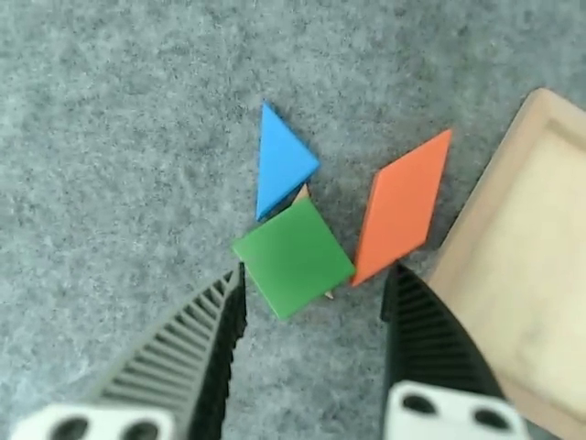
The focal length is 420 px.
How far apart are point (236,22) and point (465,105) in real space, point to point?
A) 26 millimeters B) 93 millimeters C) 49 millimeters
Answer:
B) 93 millimeters
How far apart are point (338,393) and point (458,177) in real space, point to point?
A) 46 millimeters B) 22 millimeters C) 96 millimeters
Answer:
C) 96 millimeters
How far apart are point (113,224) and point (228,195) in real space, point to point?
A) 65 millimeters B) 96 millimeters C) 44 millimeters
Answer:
C) 44 millimeters
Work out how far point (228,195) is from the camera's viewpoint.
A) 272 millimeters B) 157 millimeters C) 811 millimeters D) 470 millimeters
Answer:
B) 157 millimeters
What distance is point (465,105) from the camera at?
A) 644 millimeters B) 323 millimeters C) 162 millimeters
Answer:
C) 162 millimeters
